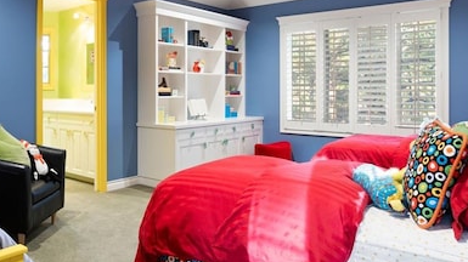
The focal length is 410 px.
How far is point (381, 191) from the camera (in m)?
1.980
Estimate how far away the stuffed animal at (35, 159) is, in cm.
353.7
